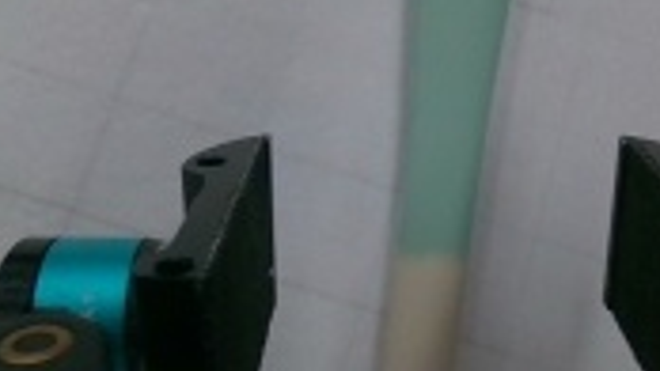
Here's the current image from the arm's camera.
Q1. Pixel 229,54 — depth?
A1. 13.9 centimetres

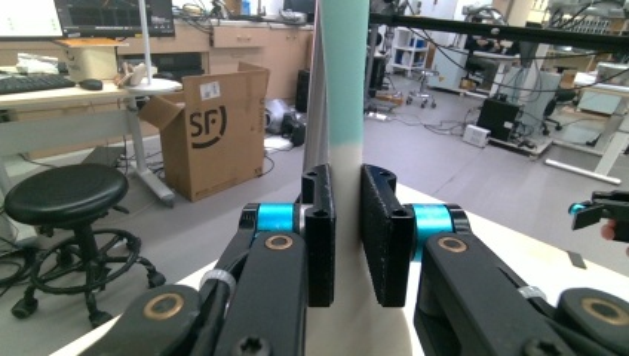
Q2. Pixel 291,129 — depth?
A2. 262.5 centimetres

